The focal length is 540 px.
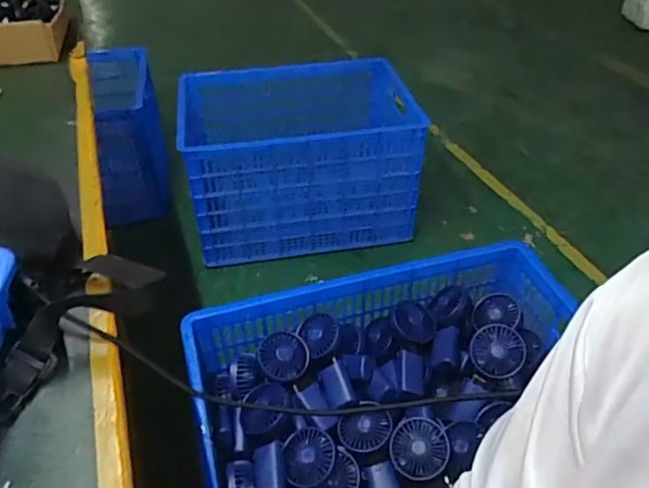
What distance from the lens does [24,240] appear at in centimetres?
49.7

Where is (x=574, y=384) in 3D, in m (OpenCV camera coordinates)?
(0.116, 0.066, 0.251)

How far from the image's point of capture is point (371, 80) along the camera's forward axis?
5.158 feet

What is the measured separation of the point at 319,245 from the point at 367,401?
76.0cm

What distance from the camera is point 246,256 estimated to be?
1.568 meters

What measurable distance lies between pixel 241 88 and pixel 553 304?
1.072m

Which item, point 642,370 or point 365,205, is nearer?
point 642,370

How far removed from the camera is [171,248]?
1530 mm

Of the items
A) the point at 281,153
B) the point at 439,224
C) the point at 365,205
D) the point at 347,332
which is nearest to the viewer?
the point at 347,332

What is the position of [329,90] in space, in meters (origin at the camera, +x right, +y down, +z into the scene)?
(0.014, -0.459, 1.616)

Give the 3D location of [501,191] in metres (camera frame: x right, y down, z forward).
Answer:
(0.601, -0.178, 1.835)

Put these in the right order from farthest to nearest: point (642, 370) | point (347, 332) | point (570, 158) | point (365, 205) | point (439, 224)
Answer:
1. point (570, 158)
2. point (439, 224)
3. point (365, 205)
4. point (347, 332)
5. point (642, 370)

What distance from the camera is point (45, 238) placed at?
0.519 metres

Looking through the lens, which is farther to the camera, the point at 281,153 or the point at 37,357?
the point at 281,153

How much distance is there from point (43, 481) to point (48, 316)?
134 millimetres

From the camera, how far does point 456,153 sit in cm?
197.5

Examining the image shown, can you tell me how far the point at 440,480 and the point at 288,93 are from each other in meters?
1.197

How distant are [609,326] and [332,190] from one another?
126.9 cm

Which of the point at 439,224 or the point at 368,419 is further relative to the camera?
the point at 439,224

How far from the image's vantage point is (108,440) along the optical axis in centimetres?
40.5

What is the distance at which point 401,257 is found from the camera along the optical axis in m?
1.639

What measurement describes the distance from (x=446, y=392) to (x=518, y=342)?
0.488 ft

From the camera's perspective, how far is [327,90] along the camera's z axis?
161.9cm
